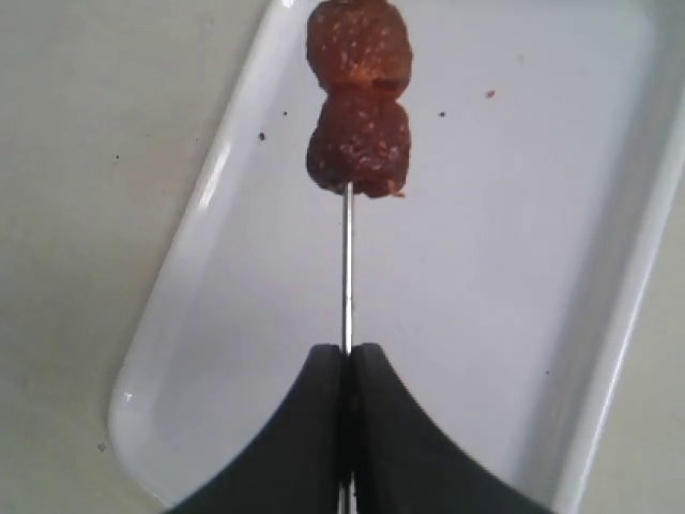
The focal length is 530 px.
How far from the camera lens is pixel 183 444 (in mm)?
232

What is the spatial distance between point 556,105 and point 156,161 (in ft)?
0.67

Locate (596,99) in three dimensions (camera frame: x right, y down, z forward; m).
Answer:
(0.091, -0.049, 0.189)

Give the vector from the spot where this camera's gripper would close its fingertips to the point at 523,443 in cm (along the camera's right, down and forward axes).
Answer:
(5.8, 3.3, 5.1)

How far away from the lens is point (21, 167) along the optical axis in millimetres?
349

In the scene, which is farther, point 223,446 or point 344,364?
point 223,446

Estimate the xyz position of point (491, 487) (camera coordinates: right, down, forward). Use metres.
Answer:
(0.019, 0.031, 0.066)

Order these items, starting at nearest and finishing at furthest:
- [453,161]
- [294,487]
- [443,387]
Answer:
[294,487] → [443,387] → [453,161]

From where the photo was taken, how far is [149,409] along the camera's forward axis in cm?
24.5

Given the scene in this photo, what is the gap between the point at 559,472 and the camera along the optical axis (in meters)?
0.16

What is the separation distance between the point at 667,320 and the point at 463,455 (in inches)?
4.76

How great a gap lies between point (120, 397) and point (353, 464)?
175mm

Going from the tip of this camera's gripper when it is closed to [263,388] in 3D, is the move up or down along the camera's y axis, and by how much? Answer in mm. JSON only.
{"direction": "down", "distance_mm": 30}

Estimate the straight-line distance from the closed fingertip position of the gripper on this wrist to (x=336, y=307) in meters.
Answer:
0.10

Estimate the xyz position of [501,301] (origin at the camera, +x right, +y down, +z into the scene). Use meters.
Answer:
(0.057, 0.023, 0.186)

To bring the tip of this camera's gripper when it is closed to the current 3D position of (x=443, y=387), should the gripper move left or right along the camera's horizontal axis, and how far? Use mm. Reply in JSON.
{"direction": "right", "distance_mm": 35}

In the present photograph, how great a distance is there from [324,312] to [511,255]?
77 millimetres

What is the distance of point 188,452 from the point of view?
23.0cm

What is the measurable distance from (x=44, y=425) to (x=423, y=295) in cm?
21.6

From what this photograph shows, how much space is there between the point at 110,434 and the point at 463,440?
162mm

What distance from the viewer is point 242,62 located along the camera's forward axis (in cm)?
28.0

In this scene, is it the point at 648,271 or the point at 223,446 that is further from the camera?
the point at 223,446

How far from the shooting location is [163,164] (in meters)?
0.29

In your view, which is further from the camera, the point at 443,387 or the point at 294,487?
the point at 443,387

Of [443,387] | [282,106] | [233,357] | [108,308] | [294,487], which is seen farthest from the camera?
[108,308]

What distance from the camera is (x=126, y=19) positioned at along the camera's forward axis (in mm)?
338

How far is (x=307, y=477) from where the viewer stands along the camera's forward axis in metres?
0.07
